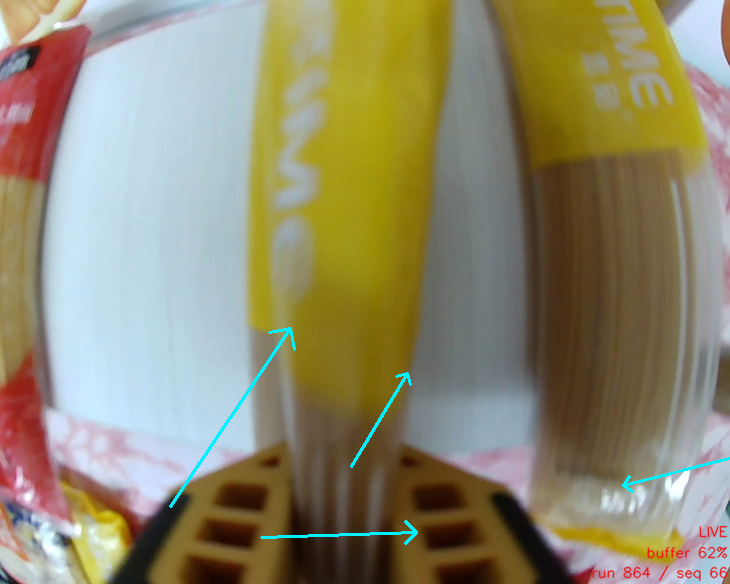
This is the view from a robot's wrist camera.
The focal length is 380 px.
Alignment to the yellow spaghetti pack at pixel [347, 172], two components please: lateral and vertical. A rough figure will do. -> 0 centimetres to the left; 7 centimetres up
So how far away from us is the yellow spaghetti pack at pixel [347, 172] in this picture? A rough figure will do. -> 6 centimetres
